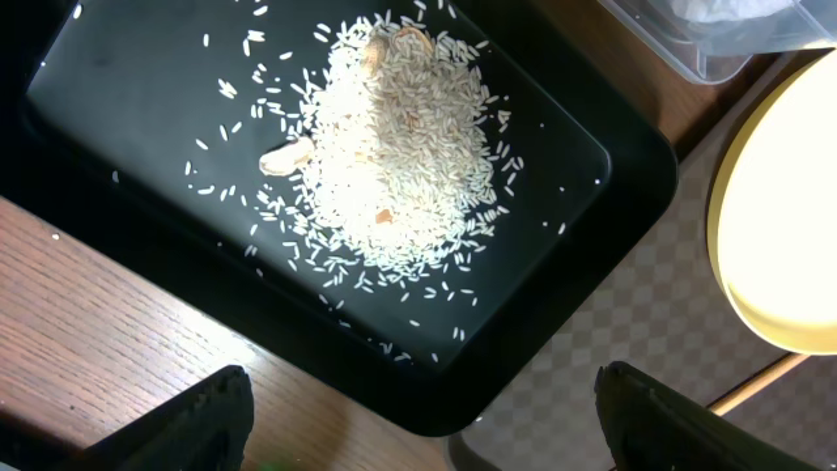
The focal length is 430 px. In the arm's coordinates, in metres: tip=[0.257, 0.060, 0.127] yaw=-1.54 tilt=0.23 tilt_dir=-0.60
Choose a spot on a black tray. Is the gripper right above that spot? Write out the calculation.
Black tray: at (123, 102)
Going straight down, the gripper lands at: (386, 232)
Error right in the image ≈ -0.119 m
Error up in the image ≈ 0.065 m
Image right, in the arm's axes = (cos(yaw), sin(yaw)) = (cos(-1.54), sin(-1.54)) = (0.031, -1.000)
Image up, in the arm's axes = (-sin(yaw), cos(yaw)) = (1.000, 0.031)
Move = error right * image right + error up * image up = -0.119 * (0.031, -1.000) + 0.065 * (1.000, 0.031) = (0.061, 0.121) m
Target = tip + move = (0.257, 0.060) + (0.061, 0.121) = (0.318, 0.181) m
Length of the move = sqrt(0.061^2 + 0.121^2) = 0.136 m
Lined up (within 0.02 m)? 0.136 >= 0.02, so no
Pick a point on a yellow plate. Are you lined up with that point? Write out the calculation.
Yellow plate: at (772, 221)
Going straight down, the gripper lands at: (386, 232)
Error right in the image ≈ 0.226 m
Error up in the image ≈ 0.001 m
Image right, in the arm's axes = (cos(yaw), sin(yaw)) = (cos(-1.54), sin(-1.54)) = (0.031, -1.000)
Image up, in the arm's axes = (-sin(yaw), cos(yaw)) = (1.000, 0.031)
Move = error right * image right + error up * image up = 0.226 * (0.031, -1.000) + 0.001 * (1.000, 0.031) = (0.008, -0.226) m
Target = tip + move = (0.257, 0.060) + (0.008, -0.226) = (0.265, -0.166) m
Length of the move = sqrt(0.008^2 + (-0.226)^2) = 0.226 m
Lined up (within 0.02 m)? 0.226 >= 0.02, so no
